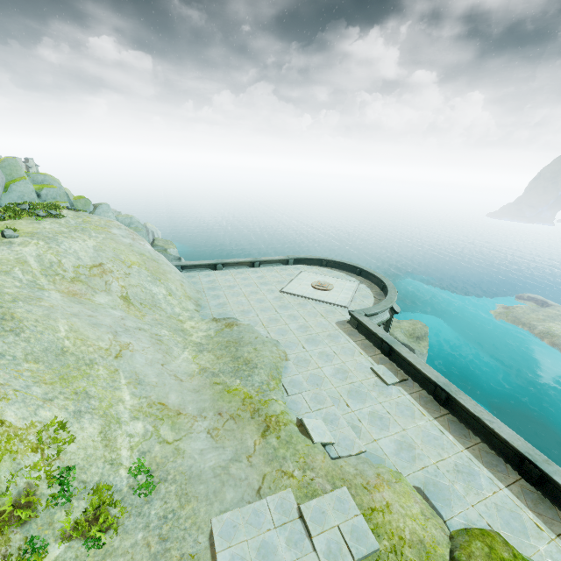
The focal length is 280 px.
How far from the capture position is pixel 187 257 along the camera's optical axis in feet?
248

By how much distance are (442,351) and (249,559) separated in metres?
39.6

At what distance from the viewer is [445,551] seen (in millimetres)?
7500

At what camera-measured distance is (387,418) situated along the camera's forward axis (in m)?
12.1

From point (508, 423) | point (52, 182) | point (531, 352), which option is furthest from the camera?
point (531, 352)

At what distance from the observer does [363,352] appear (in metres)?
16.3

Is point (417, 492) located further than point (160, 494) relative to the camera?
Yes

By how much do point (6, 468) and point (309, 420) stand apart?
907 centimetres

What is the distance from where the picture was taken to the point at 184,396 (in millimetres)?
11461

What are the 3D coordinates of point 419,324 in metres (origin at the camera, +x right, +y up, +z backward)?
(16.52, -5.26, -33.34)

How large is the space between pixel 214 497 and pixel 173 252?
23.7 meters

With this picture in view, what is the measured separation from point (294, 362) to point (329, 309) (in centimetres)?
686

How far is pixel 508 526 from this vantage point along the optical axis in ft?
28.3

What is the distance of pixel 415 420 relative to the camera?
12.1 metres

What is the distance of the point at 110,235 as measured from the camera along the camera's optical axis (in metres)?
19.4

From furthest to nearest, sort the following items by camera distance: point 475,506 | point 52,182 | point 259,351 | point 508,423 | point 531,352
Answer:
point 531,352
point 508,423
point 52,182
point 259,351
point 475,506

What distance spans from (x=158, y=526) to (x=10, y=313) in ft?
27.5

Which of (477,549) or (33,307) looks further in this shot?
(33,307)

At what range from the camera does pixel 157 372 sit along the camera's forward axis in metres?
12.1

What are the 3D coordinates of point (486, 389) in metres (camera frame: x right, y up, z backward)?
(25.34, -13.40, -34.44)

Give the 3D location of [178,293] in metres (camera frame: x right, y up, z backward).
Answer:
(-7.00, -0.87, -19.23)

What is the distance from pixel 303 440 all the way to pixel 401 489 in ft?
11.2

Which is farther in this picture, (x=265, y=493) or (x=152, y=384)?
(x=152, y=384)
